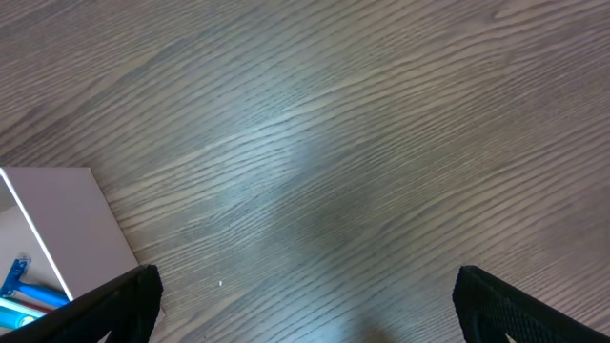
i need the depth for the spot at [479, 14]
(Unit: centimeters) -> Approximately 35.6 cm.
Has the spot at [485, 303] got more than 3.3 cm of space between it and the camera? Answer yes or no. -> Yes
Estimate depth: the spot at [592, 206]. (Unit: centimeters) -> Estimated at 36.0 cm.
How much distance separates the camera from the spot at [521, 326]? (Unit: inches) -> It's roughly 2.6 in from the lens.
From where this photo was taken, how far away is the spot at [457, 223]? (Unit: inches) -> It's roughly 13.9 in from the lens.
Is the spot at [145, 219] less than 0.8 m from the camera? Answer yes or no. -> Yes
